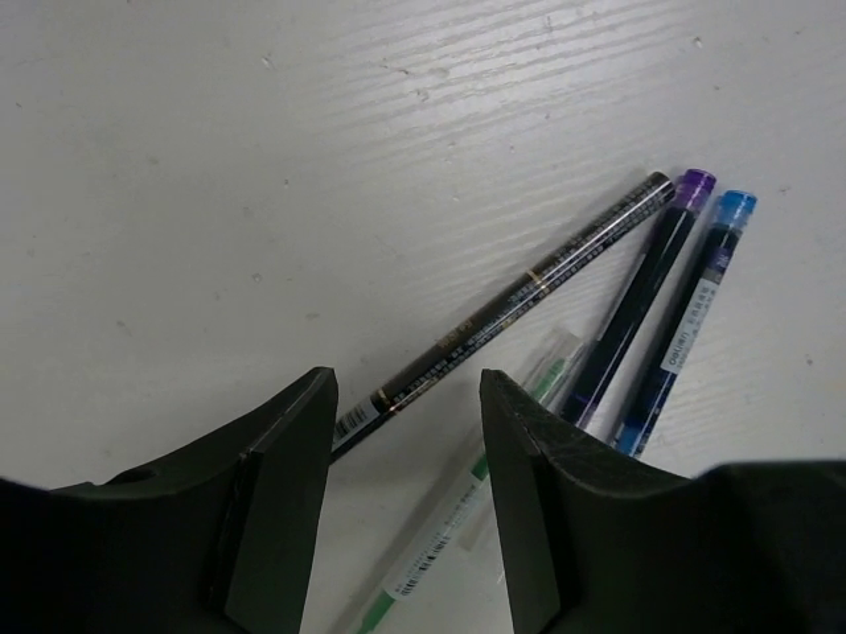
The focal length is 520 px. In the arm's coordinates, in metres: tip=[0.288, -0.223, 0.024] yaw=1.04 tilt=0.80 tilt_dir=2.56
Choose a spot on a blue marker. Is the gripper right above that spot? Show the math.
Blue marker: at (735, 208)
Where the gripper would land: (406, 376)
Offset right in the picture ~ 0.098 m
Offset up in the picture ~ 0.050 m
Picture right, in the arm's axes = (cos(yaw), sin(yaw)) = (cos(1.04), sin(1.04)) = (0.506, 0.862)
Picture up, in the arm's axes = (-sin(yaw), cos(yaw)) = (-0.862, 0.506)
Move = offset right * picture right + offset up * picture up = 0.098 * (0.506, 0.862) + 0.050 * (-0.862, 0.506) = (0.006, 0.110) m
Goal = tip + move = (0.288, -0.223) + (0.006, 0.110) = (0.294, -0.113) m
Distance to move = sqrt(0.006**2 + 0.110**2) = 0.110 m
Lined up (within 0.02 m)? 0.110 >= 0.02, so no
